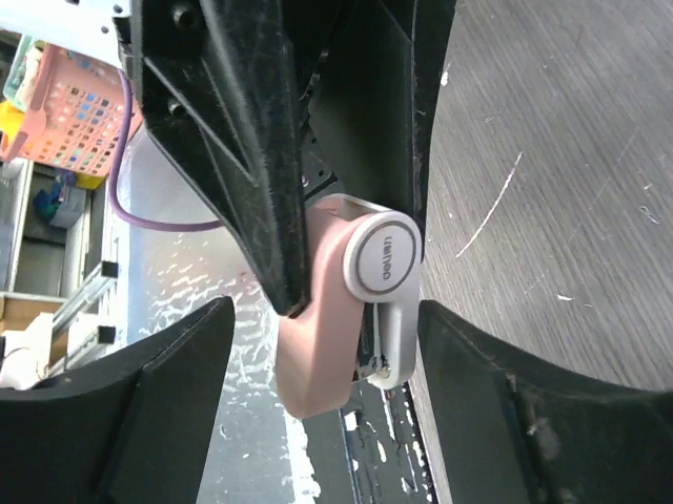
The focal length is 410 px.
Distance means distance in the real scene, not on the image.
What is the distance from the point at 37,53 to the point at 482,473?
806mm

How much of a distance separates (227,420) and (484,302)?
0.287 metres

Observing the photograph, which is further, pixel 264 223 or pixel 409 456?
pixel 409 456

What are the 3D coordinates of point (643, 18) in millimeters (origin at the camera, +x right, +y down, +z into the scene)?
(178, -136, 234)

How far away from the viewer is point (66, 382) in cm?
7.3

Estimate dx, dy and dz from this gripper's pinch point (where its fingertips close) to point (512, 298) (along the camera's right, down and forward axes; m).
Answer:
(0.114, 0.008, 0.103)

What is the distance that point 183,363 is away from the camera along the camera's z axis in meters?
0.108

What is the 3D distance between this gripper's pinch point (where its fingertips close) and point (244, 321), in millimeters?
298

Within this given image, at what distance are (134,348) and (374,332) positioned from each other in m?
0.067

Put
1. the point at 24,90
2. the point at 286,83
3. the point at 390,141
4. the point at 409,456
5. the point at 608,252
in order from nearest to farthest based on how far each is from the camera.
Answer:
the point at 286,83, the point at 390,141, the point at 608,252, the point at 409,456, the point at 24,90

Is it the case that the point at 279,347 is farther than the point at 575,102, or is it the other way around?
the point at 575,102

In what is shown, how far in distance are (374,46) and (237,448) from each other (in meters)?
0.387

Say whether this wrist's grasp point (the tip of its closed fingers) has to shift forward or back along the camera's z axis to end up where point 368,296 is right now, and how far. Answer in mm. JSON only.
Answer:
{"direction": "back", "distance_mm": 38}

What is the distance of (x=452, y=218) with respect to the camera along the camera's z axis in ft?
0.958

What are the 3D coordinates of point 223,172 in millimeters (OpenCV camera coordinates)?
(-33, -26, 125)

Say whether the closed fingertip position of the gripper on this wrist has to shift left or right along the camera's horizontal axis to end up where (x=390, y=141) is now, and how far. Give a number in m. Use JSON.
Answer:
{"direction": "right", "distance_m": 0.019}

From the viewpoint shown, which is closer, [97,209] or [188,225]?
[188,225]

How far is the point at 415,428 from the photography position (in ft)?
0.915

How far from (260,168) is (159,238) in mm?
571

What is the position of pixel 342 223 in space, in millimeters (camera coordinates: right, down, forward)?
(3, -9, 108)

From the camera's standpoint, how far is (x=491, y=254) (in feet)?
0.877

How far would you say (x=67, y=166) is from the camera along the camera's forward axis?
0.797 metres

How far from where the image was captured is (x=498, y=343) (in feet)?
0.326

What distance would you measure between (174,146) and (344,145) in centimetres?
5.4

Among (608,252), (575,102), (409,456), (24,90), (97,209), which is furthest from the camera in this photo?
(97,209)

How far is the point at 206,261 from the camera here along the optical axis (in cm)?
50.7

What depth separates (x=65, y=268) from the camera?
361.3cm
